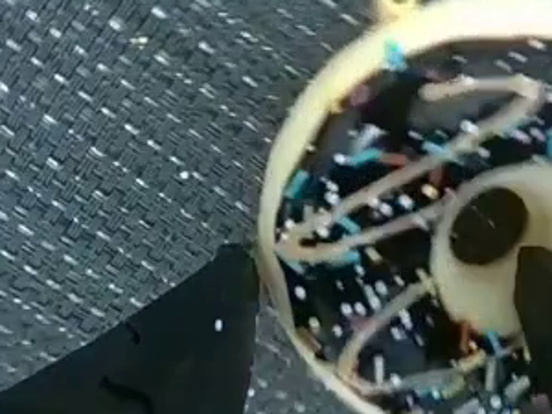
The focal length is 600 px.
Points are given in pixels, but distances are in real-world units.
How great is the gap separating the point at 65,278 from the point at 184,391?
66 millimetres

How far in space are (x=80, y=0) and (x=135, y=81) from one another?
17 millimetres

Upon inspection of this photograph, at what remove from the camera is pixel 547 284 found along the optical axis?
0.298ft

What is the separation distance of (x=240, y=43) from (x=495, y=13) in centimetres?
4.9

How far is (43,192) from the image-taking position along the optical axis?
12.2 cm

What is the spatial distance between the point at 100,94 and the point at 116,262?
3.4 cm

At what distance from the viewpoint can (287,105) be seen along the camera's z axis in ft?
0.38

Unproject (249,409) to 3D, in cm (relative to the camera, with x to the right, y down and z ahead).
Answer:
(-0.5, 4.4, 13.5)

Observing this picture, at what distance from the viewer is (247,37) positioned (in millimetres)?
113

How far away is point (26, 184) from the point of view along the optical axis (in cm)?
12.2

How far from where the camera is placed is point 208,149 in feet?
0.39

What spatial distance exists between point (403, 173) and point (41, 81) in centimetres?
7.1

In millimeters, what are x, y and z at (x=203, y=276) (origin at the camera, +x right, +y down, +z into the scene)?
(-11, 11, 94)

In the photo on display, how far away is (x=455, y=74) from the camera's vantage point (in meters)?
0.08

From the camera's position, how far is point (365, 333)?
99mm

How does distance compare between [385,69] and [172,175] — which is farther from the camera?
[172,175]

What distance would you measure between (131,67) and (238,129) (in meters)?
0.02

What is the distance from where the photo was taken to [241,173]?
0.12 metres

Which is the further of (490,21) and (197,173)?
(197,173)

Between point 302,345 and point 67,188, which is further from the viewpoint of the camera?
point 67,188

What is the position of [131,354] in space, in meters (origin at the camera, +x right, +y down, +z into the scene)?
(-0.016, 0.016, 0.070)
